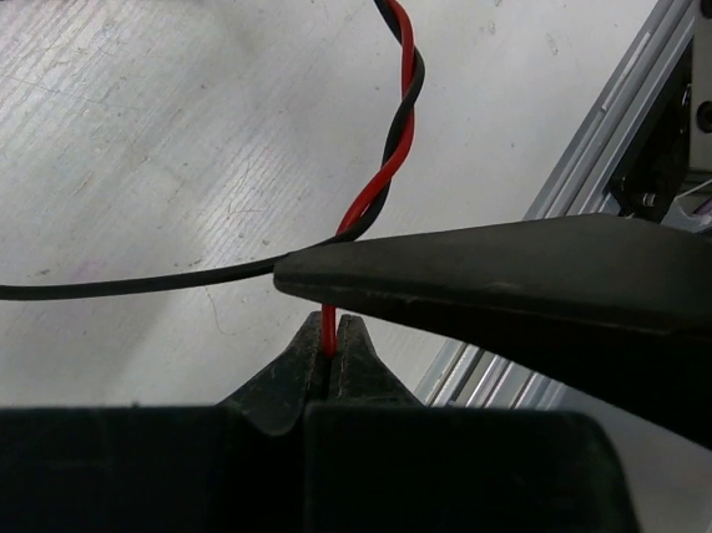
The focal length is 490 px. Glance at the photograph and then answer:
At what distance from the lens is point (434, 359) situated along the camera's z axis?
0.991 feet

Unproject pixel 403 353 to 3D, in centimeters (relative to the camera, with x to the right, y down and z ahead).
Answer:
(2.8, 5.1, 28.8)

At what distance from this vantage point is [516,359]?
0.224ft

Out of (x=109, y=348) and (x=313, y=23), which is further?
(x=313, y=23)

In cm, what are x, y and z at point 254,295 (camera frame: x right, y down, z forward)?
(-4.8, 1.4, 23.3)

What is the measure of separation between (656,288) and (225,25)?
0.655 ft

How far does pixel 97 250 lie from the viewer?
0.19 metres

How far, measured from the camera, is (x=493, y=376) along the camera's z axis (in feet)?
1.10

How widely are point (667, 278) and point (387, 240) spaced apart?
0.05 meters

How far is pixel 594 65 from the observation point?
0.33 m

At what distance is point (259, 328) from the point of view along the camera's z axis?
23.7 centimetres

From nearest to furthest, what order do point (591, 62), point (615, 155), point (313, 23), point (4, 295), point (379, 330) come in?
1. point (4, 295)
2. point (313, 23)
3. point (379, 330)
4. point (591, 62)
5. point (615, 155)

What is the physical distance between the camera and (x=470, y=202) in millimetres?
292

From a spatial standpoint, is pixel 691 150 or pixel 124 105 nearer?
pixel 691 150

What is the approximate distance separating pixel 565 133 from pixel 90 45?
280 mm

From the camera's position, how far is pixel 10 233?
17.8cm

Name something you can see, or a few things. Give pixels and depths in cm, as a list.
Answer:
- aluminium rail (615, 106): 35.2 cm

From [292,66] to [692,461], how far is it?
59.5cm
